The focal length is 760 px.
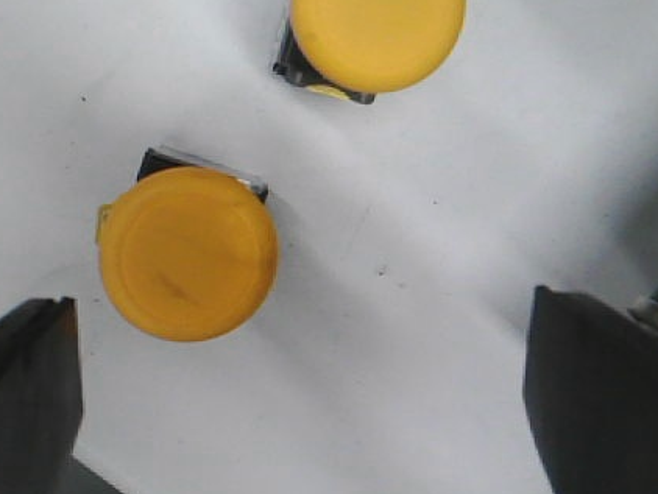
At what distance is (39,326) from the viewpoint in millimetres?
103

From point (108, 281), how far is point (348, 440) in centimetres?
12.2

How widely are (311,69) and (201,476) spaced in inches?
5.37

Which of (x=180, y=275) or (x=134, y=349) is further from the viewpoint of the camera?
(x=134, y=349)

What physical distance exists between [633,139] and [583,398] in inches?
6.70

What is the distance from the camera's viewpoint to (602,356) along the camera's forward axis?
10.1 cm

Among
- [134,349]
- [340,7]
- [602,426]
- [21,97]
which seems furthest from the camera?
[134,349]

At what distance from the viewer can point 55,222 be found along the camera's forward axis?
0.751 ft

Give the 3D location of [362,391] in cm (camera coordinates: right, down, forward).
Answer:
(1.1, 4.7, 25.5)

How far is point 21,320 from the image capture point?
4.11 inches

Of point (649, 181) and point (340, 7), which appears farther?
point (649, 181)

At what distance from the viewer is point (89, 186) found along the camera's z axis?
22.8 centimetres

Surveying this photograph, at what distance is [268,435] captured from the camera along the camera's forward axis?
253 millimetres

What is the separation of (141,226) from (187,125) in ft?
0.251

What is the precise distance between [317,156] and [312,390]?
0.248ft

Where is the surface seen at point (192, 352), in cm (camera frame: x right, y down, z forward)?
(-4.3, 3.3, 24.4)

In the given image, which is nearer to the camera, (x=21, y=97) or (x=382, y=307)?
(x=21, y=97)

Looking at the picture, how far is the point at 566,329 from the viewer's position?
0.112 m

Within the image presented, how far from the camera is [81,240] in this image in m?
0.231

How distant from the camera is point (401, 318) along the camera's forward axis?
0.253 metres

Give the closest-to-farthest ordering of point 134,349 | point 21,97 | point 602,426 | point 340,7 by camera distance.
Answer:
point 602,426, point 340,7, point 21,97, point 134,349

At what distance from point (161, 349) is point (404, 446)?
0.086 m

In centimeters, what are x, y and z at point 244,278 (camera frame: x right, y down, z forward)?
(-1.8, 0.7, 16.6)
